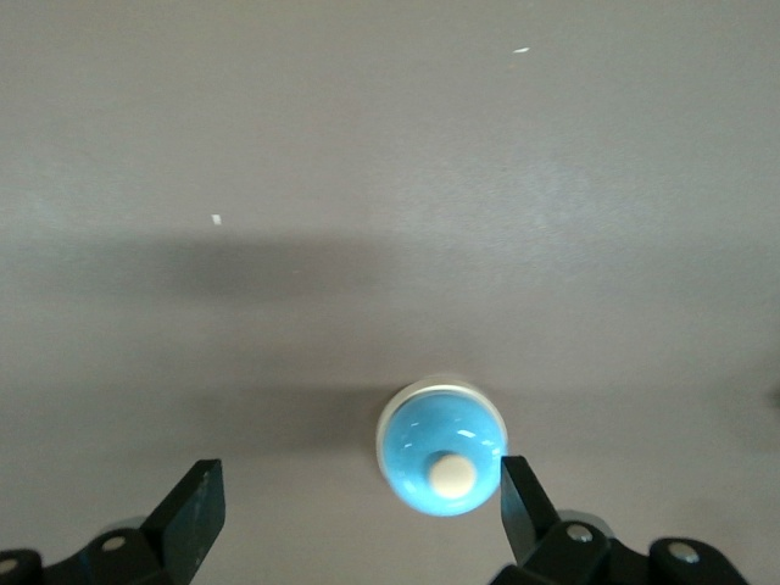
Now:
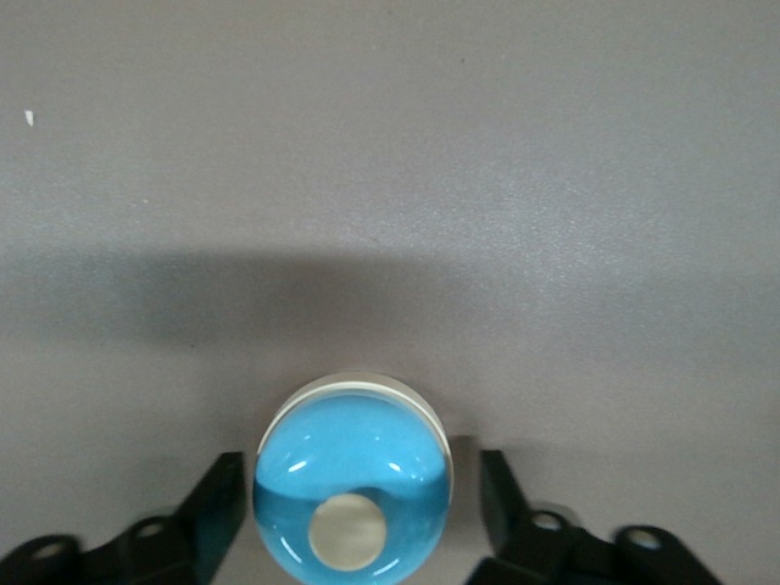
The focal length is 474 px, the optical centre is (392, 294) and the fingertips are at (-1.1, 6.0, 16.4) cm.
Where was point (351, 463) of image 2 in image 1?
[447, 437]
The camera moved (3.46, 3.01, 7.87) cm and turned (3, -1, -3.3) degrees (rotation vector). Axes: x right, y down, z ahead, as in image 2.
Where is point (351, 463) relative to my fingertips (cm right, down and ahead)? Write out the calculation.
In image 1: (447, 437)
Lens distortion: small
With the camera's turn undone = (447, 437) rotated by (-3, 1, 3.3) degrees = (447, 468)
Parallax in x = 447 - 351 = 96 px
Pixels from centre = 447 - 392 = 55 px
Depth = (focal length * move right - pixels from centre * move ahead) / parallax = (474 * 3.46 - 55 * 7.87) / 96 = (1640.04 - 432.85) / 96 = 1207.19 / 96 = 12.6 cm
Right of the camera = (x - centre x) * depth / focal length = (351 - 392) * 12.6 / 474 = -1.1 cm
Down from the camera = (y - centre y) * depth / focal length = (463 - 294) * 12.6 / 474 = 4.5 cm
Offset = (right, down, depth) - fingertips = (-1.1, 4.5, 12.6) - (-1.1, 6.0, 16.4) = (0.0, -1.5, -3.8) cm
Is that point where the fingertips would close? no
